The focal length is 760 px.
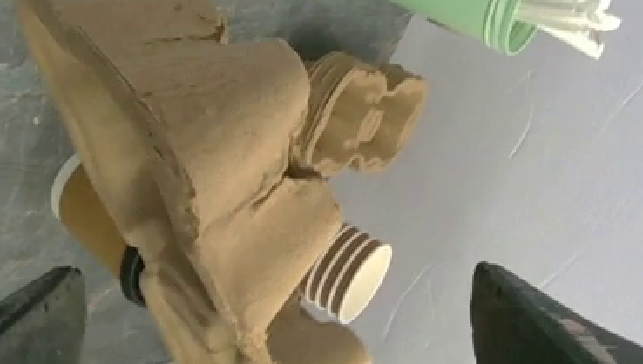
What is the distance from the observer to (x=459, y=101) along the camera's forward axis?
866 mm

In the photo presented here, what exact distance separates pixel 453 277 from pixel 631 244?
0.188 metres

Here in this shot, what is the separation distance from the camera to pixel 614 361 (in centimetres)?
9.4

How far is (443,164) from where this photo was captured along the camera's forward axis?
0.870 meters

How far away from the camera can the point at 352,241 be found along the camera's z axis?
0.712m

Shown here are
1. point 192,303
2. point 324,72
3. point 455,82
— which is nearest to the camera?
point 192,303

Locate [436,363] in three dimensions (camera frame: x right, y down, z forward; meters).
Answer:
(0.129, 0.205, 0.861)

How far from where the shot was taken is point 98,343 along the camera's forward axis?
632 millimetres

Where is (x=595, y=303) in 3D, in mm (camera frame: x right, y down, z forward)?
(285, 128, 800)

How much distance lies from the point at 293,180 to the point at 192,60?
0.040m

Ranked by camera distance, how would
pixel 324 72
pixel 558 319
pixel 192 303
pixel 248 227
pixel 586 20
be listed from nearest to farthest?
pixel 558 319 < pixel 248 227 < pixel 192 303 < pixel 586 20 < pixel 324 72

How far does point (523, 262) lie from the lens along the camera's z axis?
0.830m

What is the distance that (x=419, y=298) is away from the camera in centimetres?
87.3

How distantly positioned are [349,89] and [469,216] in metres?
0.256

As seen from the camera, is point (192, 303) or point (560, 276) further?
point (560, 276)

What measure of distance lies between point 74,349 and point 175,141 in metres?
0.043

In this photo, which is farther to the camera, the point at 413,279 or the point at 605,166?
the point at 413,279

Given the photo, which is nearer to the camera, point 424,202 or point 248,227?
point 248,227

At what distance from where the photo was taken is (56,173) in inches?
19.15

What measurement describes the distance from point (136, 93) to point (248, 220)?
0.124 feet

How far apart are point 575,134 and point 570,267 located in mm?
141

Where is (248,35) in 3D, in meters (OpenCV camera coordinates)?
(-0.059, -0.116, 0.596)

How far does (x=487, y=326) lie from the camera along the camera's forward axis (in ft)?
0.437
